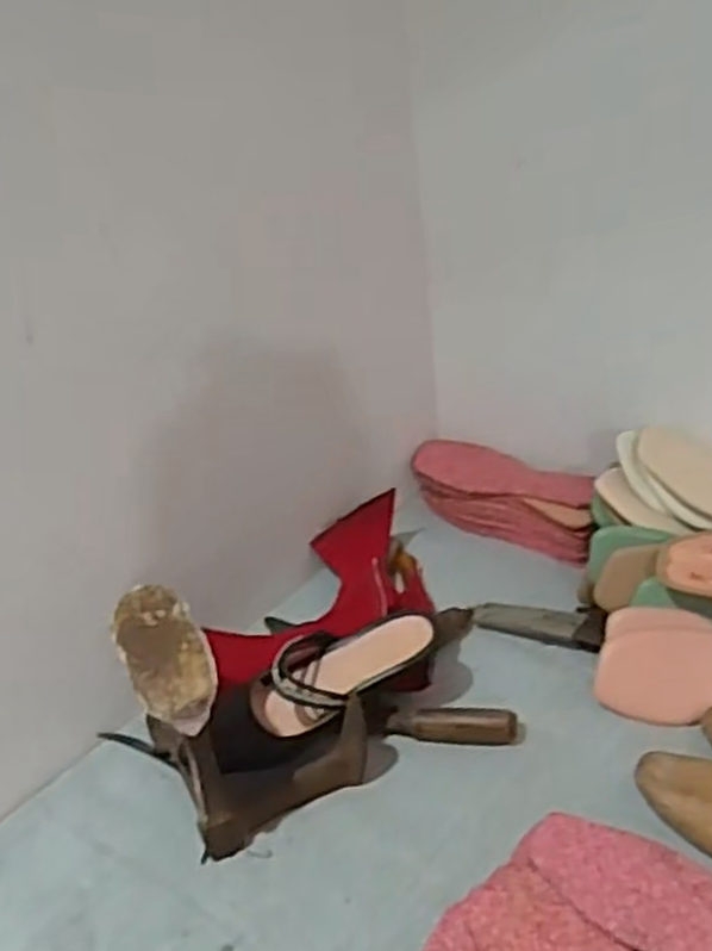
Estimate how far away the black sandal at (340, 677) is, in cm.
82.8
